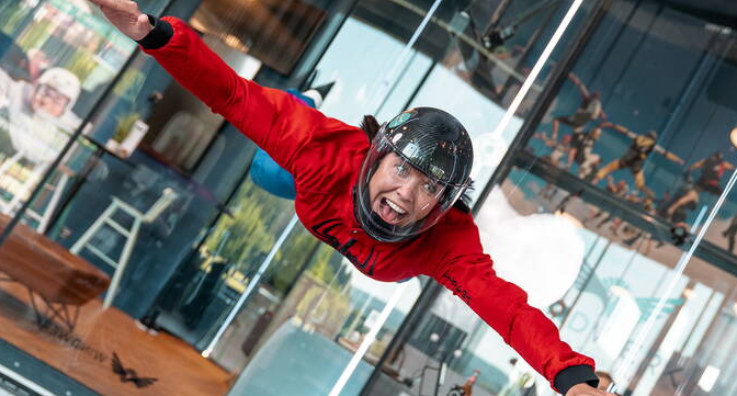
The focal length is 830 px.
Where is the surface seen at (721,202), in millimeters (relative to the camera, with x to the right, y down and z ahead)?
(1635, 20, 3808)

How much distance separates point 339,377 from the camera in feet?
12.6

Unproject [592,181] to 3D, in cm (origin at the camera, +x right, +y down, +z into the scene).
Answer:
(108, -8, 397)

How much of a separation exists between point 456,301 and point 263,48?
5.01ft

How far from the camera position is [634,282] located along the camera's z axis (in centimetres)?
380

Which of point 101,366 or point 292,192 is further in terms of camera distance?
point 101,366

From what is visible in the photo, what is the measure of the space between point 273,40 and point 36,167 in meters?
1.27

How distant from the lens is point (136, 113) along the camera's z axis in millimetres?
4020

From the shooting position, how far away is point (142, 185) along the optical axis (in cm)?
401

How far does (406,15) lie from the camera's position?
13.2 feet

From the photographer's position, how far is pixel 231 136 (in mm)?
4015

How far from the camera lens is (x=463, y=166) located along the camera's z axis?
226cm

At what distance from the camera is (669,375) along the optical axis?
369 cm

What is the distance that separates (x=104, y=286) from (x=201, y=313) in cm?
49

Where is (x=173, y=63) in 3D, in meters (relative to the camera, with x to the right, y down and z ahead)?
(-0.48, -0.33, 2.06)

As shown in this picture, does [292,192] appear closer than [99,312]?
Yes

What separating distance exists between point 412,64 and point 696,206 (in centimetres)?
149

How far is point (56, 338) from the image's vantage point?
3.90 m

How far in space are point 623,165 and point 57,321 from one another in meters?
2.78

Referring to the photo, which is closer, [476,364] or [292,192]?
[292,192]

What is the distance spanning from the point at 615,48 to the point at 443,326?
160 centimetres
